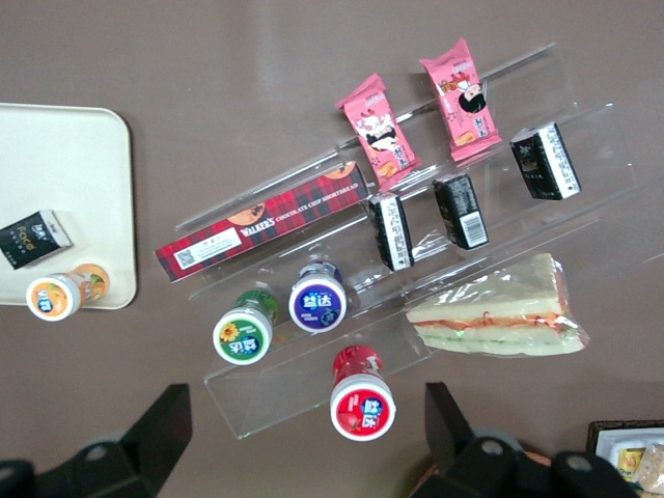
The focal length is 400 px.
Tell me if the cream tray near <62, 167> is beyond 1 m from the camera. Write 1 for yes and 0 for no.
0

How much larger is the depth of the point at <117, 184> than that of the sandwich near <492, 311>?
The point at <117, 184> sits 0.192 m further back.

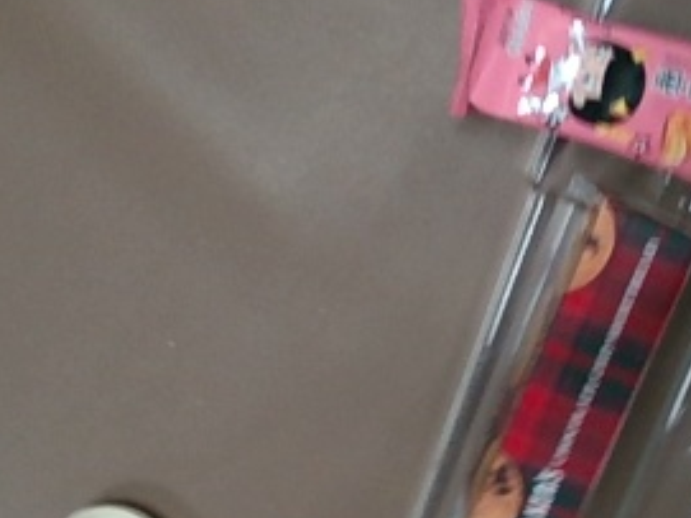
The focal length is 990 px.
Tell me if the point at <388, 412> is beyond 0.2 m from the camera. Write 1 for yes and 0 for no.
1

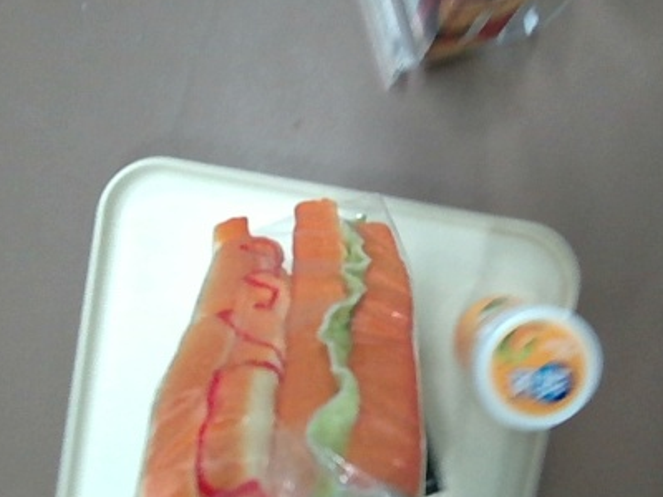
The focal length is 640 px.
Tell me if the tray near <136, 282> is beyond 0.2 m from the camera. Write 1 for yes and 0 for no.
1

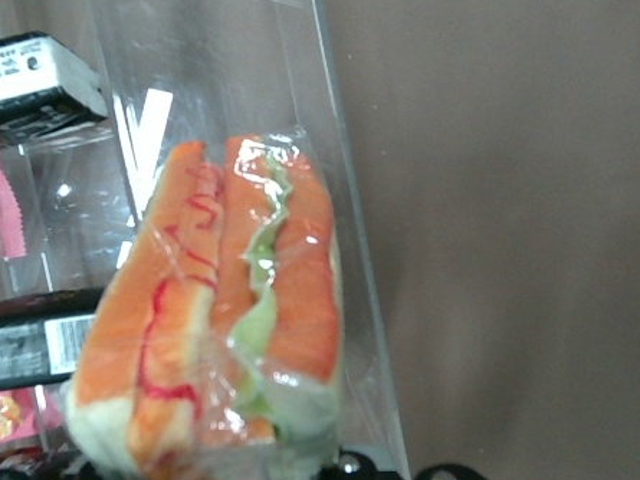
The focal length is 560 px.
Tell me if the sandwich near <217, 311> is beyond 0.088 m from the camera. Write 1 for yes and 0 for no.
1

